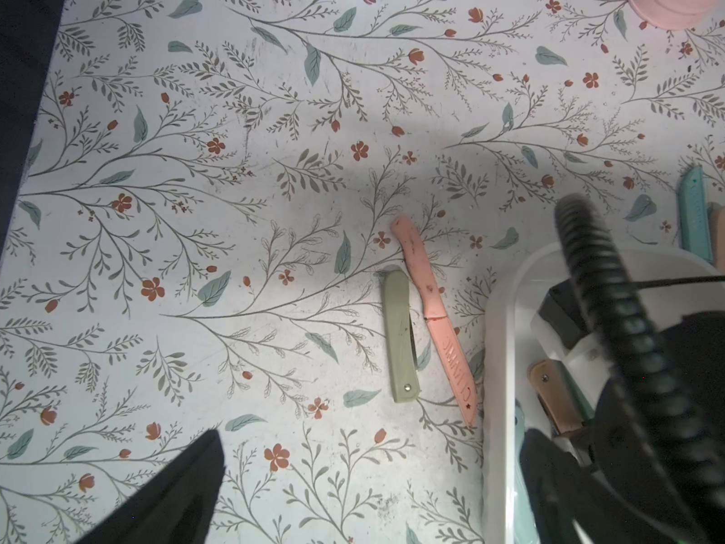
**Question:** I'd like the distance from the camera to the green folded knife. (Use "absent" if it's out of view.)
**Answer:** 9.7 inches

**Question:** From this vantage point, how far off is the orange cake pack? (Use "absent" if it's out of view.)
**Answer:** absent

**Question:** Where in the image do you see a pink knife, and how far from the camera (in inches)? (Use "absent" if it's out of view.)
**Answer:** (435, 320), 10.0 inches

**Question:** Locate a floral mat with one point. (Use "absent" if it's out of view.)
**Answer:** (217, 189)

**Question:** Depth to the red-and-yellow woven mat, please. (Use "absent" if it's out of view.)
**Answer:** absent

**Question:** Looking at this photo, what's the depth of the point at (399, 177)?
**Answer:** 10.8 inches

